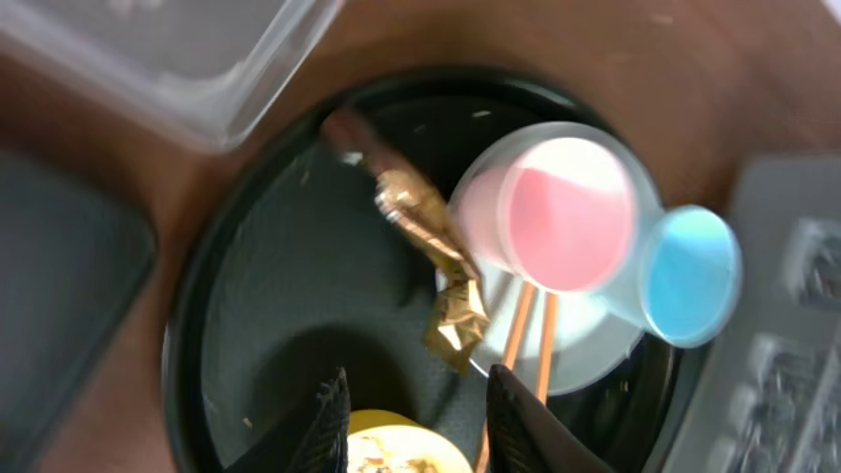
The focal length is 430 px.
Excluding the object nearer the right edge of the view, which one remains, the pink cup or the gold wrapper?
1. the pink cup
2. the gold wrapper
2.
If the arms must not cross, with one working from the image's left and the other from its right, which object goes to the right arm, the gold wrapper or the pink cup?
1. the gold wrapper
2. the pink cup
2.
